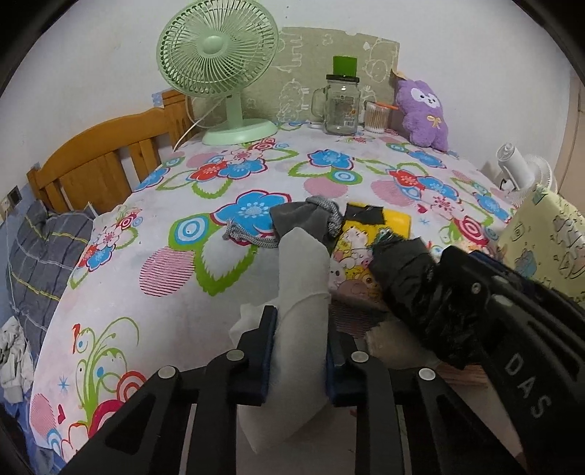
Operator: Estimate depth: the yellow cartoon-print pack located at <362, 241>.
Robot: about 0.147 m
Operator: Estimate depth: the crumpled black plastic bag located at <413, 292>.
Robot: about 0.105 m
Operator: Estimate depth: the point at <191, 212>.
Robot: about 0.232 m
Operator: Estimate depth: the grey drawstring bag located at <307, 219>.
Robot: about 0.161 m
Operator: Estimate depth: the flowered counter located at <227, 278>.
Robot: about 0.169 m
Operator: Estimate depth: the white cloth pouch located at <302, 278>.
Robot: about 0.094 m
